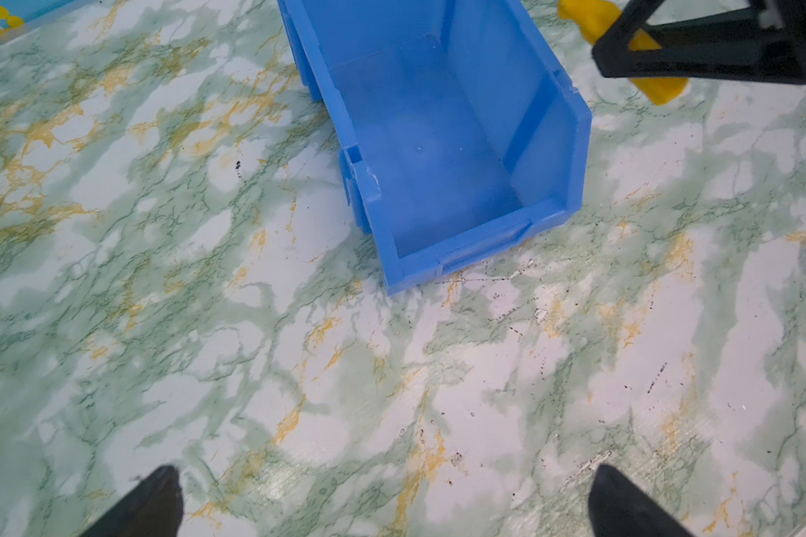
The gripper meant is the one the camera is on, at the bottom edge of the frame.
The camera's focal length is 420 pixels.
The screwdriver at 579,4 sideways from the fingers: how far?
(A) right: 93mm
(B) left: 93mm
A

Please tell me if, in the camera image, the end effector must shift up or down to be aimed at the screwdriver at 579,4.
(A) down
(B) up
B

Question for the scene: gripper goes 84mm ahead in its facing direction — is the screwdriver at 579,4 still beyond it?
(A) No
(B) Yes
B

